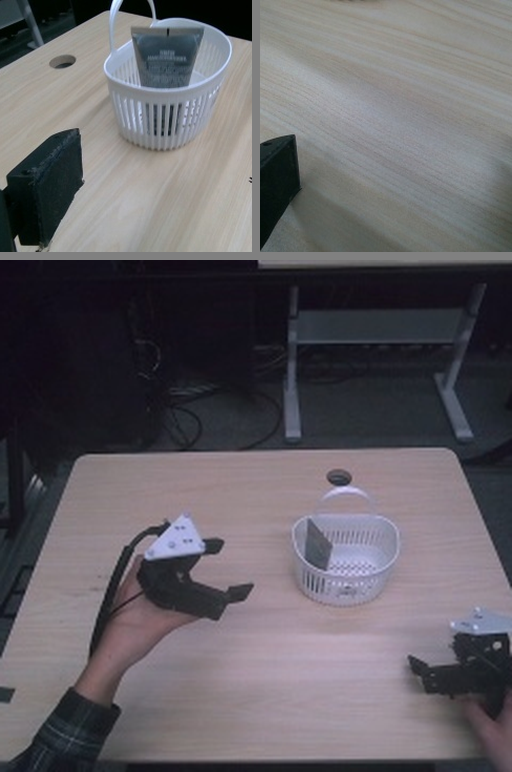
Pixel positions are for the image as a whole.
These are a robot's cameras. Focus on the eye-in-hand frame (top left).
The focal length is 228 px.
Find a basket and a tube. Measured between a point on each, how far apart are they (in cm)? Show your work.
Basket: pixel (165, 107), depth ≈ 22.4 cm
Tube: pixel (165, 58), depth ≈ 21.9 cm
Offset across the image ≈ 4.7 cm
Depth offset = 22.4 - 21.9 = 0.5 cm
Straight-line distance = sqrt(offset across the image^2 + depth offset^2) = sqrt(4.7^2 + 0.5^2) = 4.7 cm
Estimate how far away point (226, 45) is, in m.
0.268
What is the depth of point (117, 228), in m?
0.223
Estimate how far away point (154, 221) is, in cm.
22.7
